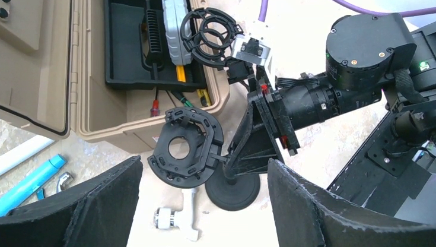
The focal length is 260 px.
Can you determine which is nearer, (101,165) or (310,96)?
(310,96)

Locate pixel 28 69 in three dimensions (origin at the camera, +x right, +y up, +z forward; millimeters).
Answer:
(-285, 81, 380)

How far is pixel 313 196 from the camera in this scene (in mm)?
90

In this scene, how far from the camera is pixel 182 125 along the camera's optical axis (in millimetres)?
302

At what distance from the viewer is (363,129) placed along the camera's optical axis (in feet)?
1.751

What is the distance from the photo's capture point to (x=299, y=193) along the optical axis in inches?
3.70

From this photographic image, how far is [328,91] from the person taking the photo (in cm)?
28.6

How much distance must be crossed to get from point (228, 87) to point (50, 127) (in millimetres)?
259

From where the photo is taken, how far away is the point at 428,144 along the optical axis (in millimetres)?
487

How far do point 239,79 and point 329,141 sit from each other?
24.0cm

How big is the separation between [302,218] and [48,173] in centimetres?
58.1

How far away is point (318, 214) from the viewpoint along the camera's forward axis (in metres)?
0.077

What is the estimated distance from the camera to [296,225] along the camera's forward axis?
95 mm

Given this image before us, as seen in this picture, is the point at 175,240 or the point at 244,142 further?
the point at 175,240

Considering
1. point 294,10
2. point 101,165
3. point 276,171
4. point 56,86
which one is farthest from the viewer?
point 294,10

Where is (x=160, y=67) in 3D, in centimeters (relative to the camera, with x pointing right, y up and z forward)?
(-12.7, 12.4, 56.3)

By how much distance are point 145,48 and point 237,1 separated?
29.1 centimetres

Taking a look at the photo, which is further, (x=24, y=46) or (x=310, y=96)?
(x=24, y=46)

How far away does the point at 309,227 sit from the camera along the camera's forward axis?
83 mm

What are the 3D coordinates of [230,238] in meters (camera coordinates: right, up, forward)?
(0.024, -0.214, 0.476)

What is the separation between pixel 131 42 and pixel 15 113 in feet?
1.101

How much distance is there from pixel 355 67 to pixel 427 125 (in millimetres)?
291

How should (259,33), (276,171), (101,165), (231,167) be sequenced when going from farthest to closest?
1. (101,165)
2. (231,167)
3. (259,33)
4. (276,171)
